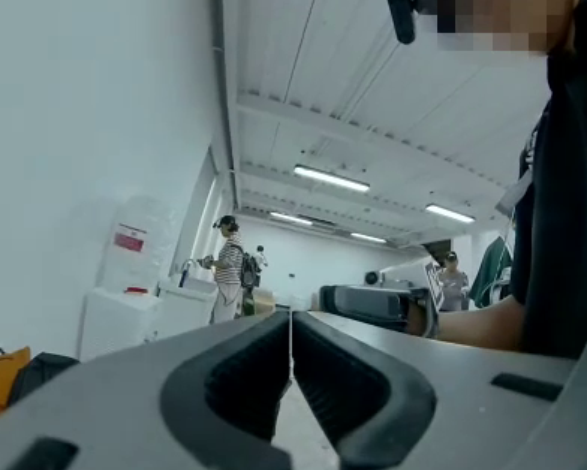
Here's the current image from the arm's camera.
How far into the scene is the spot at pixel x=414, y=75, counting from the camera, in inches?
56.8
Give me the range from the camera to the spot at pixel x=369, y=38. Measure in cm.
121.9
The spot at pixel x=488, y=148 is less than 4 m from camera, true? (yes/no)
Yes
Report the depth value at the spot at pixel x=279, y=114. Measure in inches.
82.2
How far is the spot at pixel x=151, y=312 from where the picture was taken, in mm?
909
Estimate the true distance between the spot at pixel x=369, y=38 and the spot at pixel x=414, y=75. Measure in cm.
50.9
